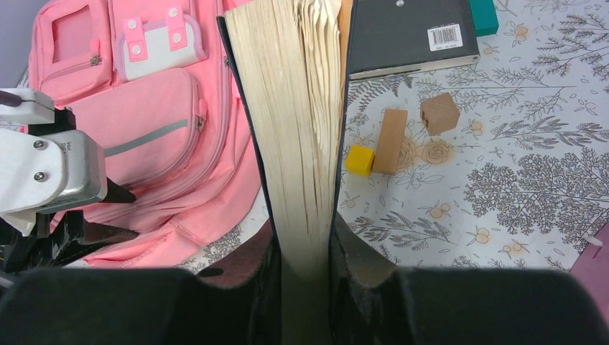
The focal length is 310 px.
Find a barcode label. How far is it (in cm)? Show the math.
Location: (444, 35)
Edges: (428, 40), (460, 35)
Size in the image = √((460 - 428)² + (40 - 35)²) = 32 px
Actual size ≈ 3.5 cm
Distance from the camera = focal length · actual size / size in the image = 310 · 3.5 / 32 = 33.9 cm
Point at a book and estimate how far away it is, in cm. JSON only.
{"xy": [413, 34], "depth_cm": 37.2}
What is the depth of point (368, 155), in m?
0.333
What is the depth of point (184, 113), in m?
0.350
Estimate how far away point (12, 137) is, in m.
0.171
